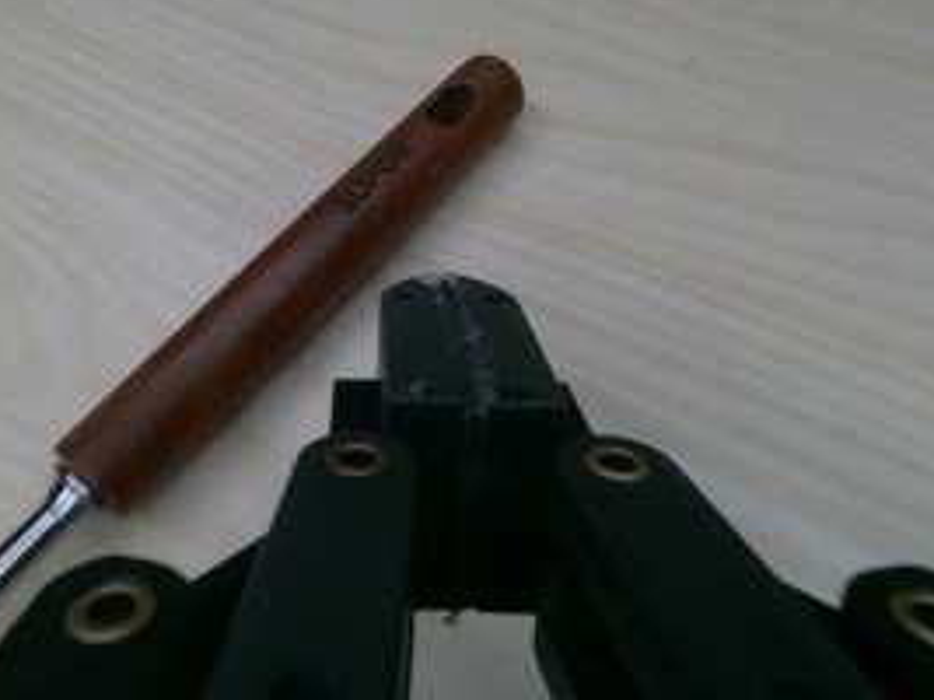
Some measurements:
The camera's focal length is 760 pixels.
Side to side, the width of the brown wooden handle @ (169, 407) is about 1.7 centimeters.
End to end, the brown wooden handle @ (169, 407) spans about 12.2 centimeters.
